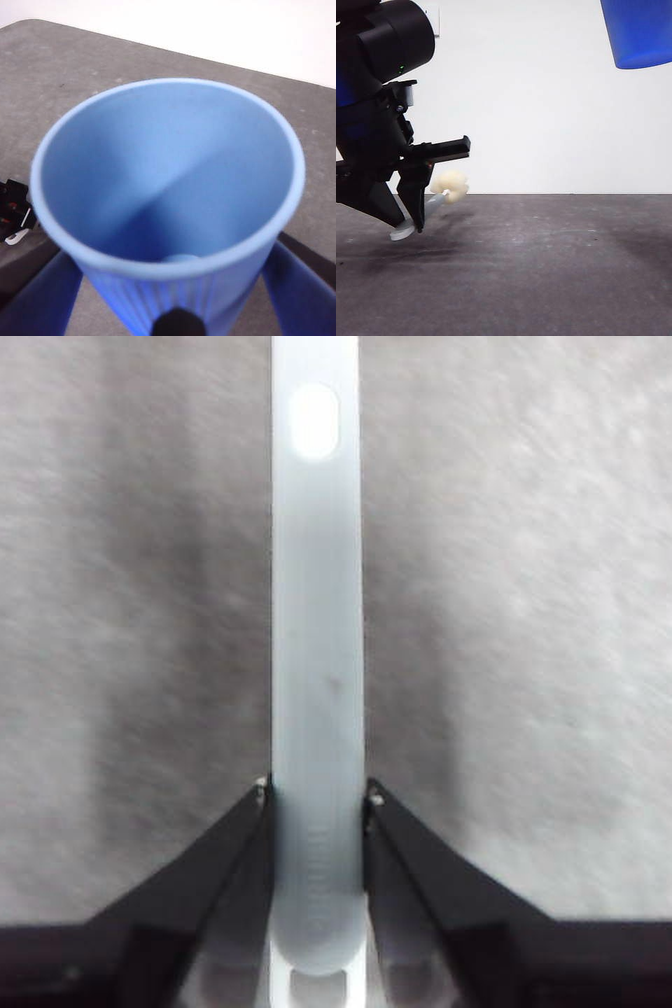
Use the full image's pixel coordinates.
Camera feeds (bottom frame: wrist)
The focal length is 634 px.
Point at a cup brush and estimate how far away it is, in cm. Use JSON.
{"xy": [318, 688], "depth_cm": 11.8}
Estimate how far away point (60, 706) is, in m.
0.16
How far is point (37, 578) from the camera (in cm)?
16.4
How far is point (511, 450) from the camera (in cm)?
20.0
